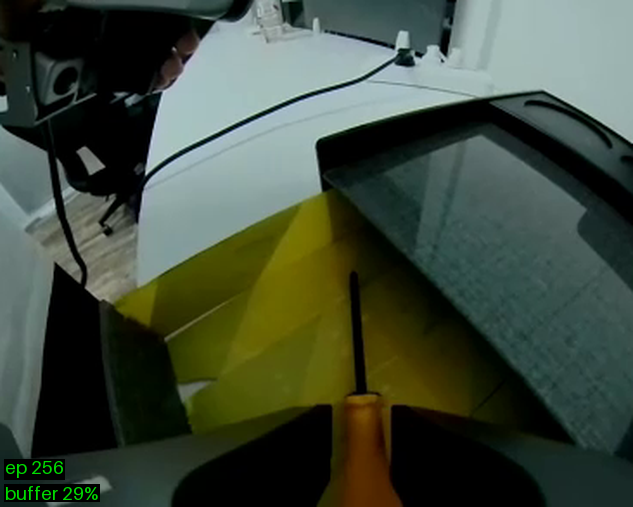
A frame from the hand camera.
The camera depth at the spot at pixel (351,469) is 0.090m.
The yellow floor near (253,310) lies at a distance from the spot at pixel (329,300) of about 0.049m.
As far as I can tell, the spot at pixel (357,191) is 0.133m from the camera.
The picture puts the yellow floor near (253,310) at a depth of 0.164m.
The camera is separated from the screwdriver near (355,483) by 0.087m.
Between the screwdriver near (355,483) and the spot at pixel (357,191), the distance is 0.139m.
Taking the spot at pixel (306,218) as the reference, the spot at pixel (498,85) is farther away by 0.281m.
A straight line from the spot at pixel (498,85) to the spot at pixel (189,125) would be 0.613m long.
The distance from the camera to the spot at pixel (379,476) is 0.086m.
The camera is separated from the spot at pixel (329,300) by 0.160m.
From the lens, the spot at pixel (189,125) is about 0.394m away.
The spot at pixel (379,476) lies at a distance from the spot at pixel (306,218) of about 0.140m.
